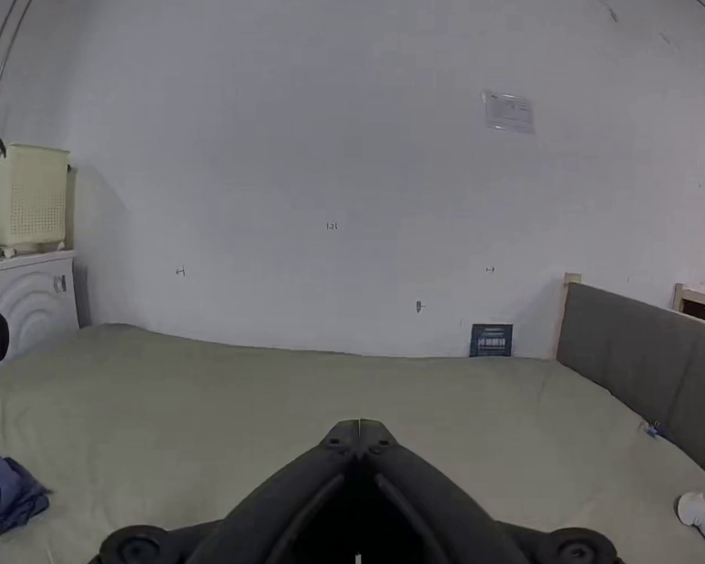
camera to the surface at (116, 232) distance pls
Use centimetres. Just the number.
123.1
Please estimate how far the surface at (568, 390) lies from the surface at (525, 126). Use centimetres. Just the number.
99.3
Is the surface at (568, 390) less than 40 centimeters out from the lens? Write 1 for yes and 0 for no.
0
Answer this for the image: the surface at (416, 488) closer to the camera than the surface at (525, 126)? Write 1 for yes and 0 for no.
1
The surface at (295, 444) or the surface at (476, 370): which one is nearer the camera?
surface at (295, 444)
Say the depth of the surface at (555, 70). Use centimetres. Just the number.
99.3
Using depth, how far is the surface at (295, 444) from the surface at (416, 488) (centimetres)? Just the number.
63.1
